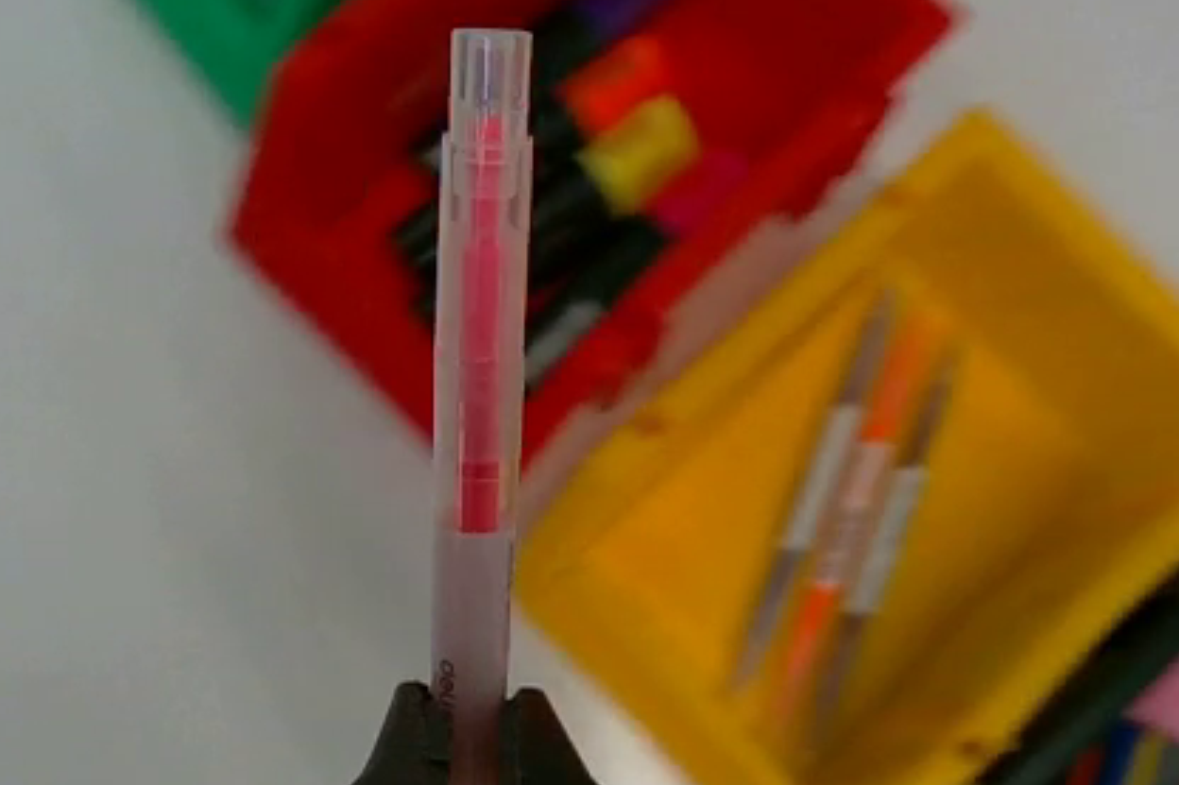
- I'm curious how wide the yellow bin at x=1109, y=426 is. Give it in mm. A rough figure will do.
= 118
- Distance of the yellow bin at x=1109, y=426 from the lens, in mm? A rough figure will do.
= 335
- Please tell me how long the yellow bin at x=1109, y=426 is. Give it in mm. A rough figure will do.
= 179
